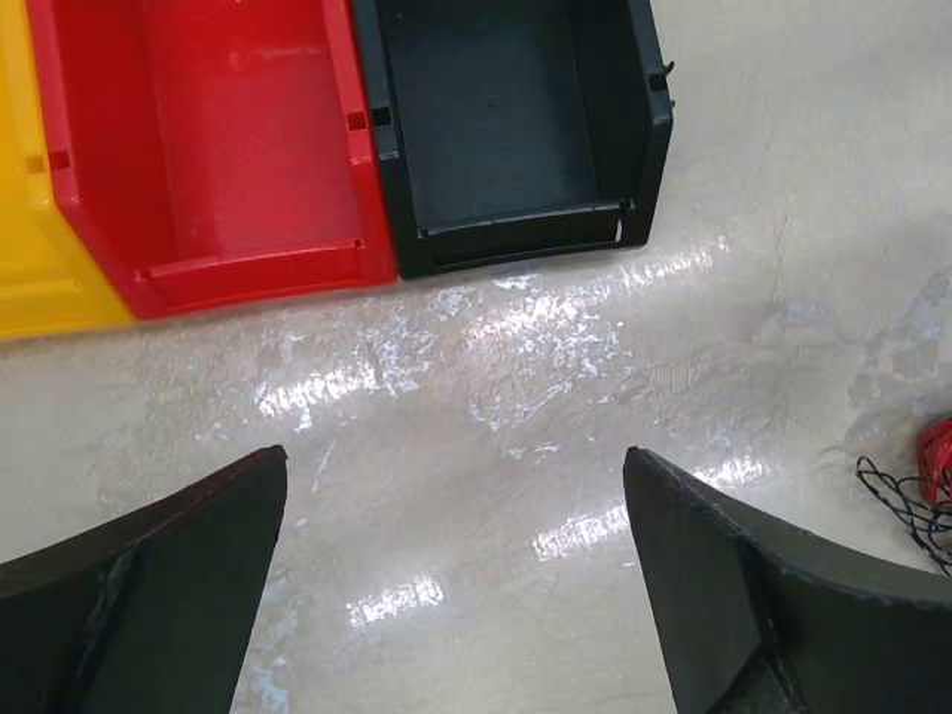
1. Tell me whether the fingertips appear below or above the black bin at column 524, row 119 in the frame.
below
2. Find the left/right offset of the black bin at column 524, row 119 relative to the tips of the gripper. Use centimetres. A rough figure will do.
right: 3 centimetres
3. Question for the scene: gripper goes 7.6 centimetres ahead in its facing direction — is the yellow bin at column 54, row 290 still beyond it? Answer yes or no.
yes
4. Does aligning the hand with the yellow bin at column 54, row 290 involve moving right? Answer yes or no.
no
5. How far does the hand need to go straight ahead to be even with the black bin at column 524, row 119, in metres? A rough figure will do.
0.22 metres
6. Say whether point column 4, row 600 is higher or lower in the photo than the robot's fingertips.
lower
